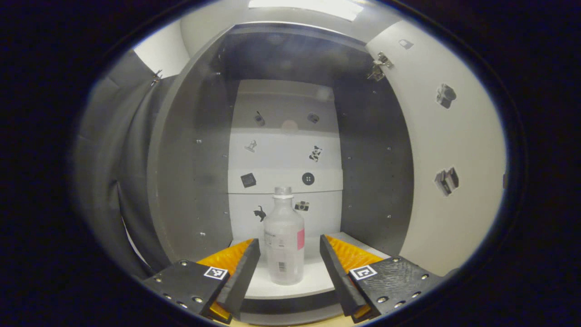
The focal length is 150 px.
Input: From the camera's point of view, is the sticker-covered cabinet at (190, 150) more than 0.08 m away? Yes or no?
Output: Yes
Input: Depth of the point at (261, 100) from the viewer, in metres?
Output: Approx. 0.484 m
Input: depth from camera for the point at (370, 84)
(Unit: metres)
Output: Approx. 0.294 m
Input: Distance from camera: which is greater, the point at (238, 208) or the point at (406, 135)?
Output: The point at (238, 208)
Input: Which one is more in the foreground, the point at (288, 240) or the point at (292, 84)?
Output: The point at (288, 240)
